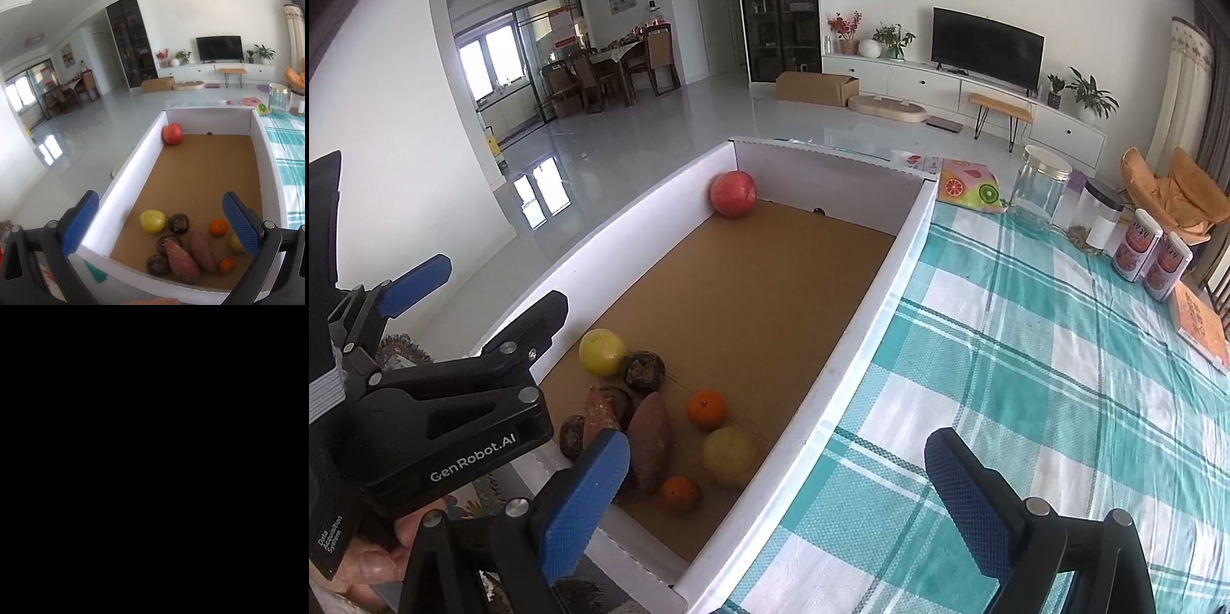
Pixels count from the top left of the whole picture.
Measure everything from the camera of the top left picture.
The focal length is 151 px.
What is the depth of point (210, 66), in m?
2.38
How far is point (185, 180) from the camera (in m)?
0.37
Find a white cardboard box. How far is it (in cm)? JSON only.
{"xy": [267, 158], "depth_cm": 25.3}
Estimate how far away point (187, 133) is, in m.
0.52
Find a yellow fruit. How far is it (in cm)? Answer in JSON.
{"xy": [152, 221], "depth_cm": 25.7}
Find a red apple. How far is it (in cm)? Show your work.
Position in the image: (172, 133)
Edges: (169, 124), (174, 144)
Apparent size = sqrt((174 - 169)^2 + (144 - 124)^2) = 21 px
Real size ≈ 6.8 cm
Distance from the camera = focal length * real size / apparent size = 151 * 6.8 / 21 = 48.9 cm
